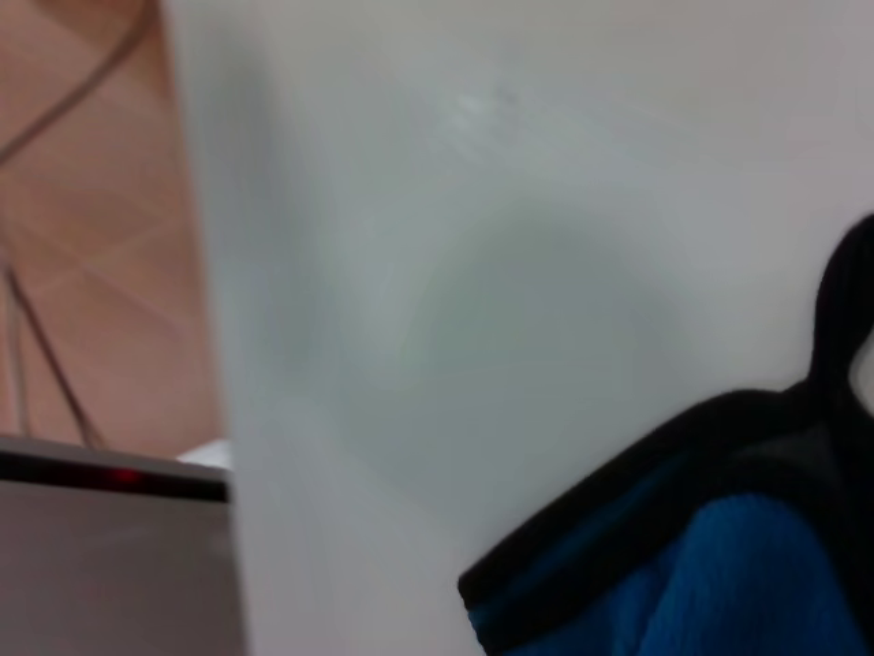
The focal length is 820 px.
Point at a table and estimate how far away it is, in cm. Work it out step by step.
Pixel: (519, 274)
Edge pixels: (216, 328), (810, 328)
Size in the image = 810 - 216 = 594 px
Physical size ≈ 18.9 cm
Depth = focal length · physical size / size in the image = 820 · 18.9 / 594 = 26.1 cm
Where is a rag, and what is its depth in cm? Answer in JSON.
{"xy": [744, 576], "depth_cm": 19.7}
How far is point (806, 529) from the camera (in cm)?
19.7
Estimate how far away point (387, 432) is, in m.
0.252
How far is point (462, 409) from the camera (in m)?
0.243
